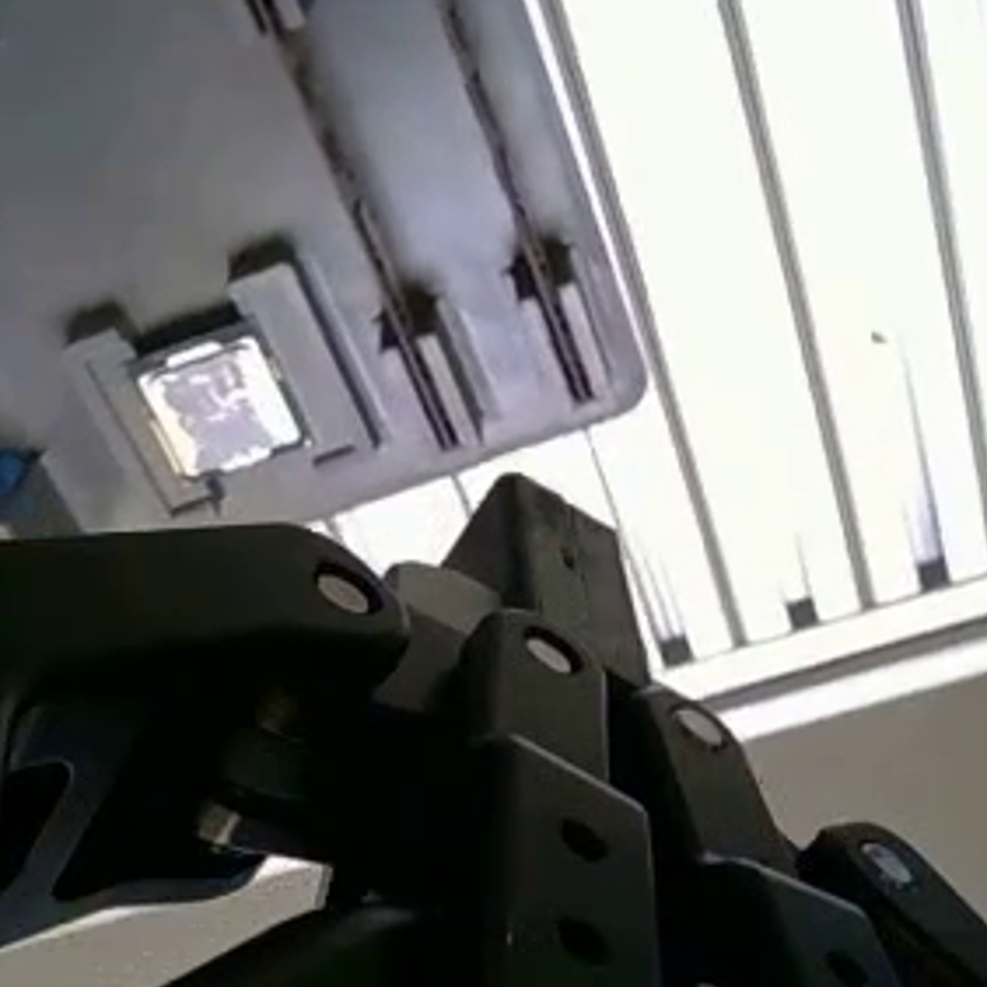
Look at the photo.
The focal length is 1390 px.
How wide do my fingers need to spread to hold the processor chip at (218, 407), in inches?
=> 1.4 inches
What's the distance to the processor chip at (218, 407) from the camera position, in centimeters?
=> 35.4 centimeters
